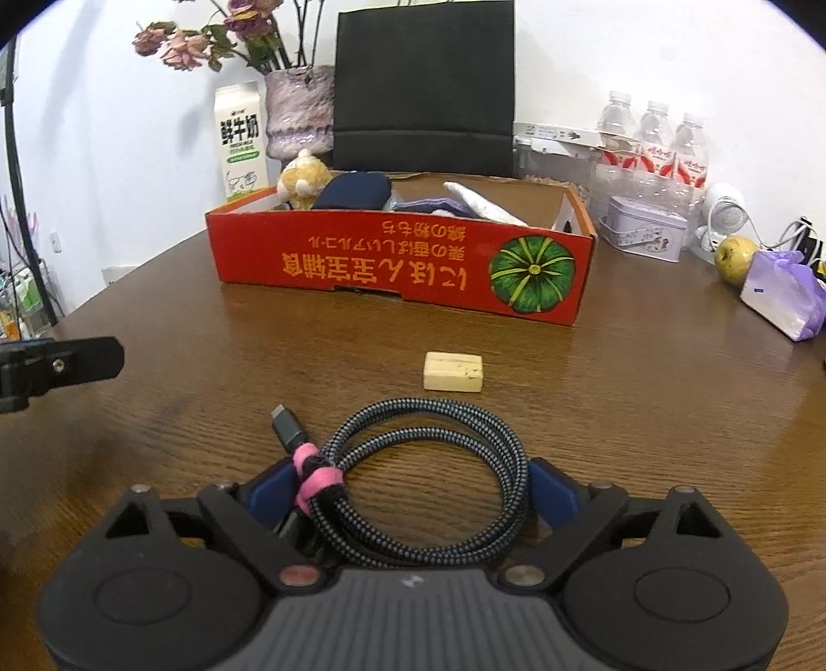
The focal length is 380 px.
Out of the tin and the wooden table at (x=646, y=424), the one further from the camera is the tin.
Out of the small pale wooden block and the milk carton, the one further from the camera is the milk carton.
Out of the black paper bag and the plug, the one further from the camera is the black paper bag.
Out of the yellow plush toy and the red cardboard box, the one further from the camera is the yellow plush toy.
